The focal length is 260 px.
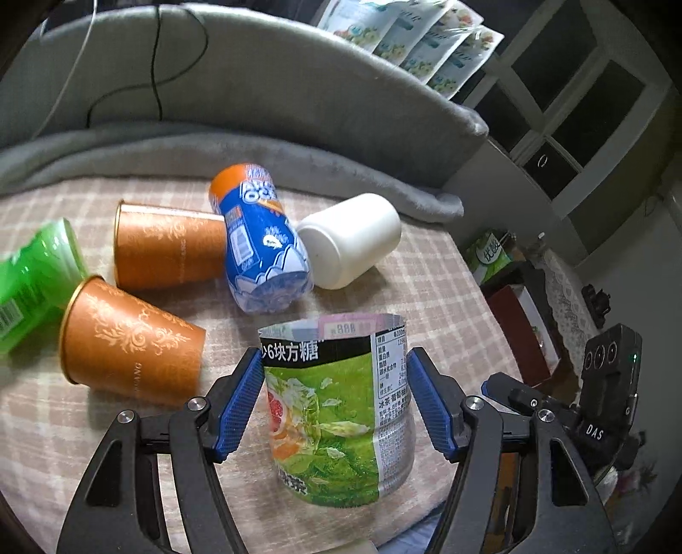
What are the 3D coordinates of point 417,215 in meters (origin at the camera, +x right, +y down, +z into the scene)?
(0.131, -0.109, 0.397)

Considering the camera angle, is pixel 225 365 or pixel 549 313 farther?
pixel 549 313

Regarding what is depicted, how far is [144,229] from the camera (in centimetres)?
13.1

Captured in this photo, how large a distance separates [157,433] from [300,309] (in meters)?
0.17

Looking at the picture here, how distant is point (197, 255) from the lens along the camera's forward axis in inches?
6.34

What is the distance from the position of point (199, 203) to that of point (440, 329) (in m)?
0.31

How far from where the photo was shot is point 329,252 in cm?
20.8

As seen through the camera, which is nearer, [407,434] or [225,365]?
[407,434]

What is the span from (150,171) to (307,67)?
0.685 ft

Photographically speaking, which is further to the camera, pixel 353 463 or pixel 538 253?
pixel 538 253

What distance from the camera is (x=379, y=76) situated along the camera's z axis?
0.804 feet

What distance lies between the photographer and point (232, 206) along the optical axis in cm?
18.9

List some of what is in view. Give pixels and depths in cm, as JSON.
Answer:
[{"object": "plaid blanket", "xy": [426, 289], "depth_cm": 32.7}, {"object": "grey blanket", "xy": [239, 150], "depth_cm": 25.3}, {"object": "white cup", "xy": [351, 238], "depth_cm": 21.0}, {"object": "cut green tea bottle cup", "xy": [341, 408], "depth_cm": 9.3}]

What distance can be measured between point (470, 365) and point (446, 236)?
24.1 centimetres

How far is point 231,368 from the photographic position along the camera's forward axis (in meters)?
0.17

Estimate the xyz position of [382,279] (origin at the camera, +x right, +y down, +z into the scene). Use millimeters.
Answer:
(54, -5, 299)

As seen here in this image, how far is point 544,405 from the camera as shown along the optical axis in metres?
0.11

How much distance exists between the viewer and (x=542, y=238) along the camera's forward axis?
786mm
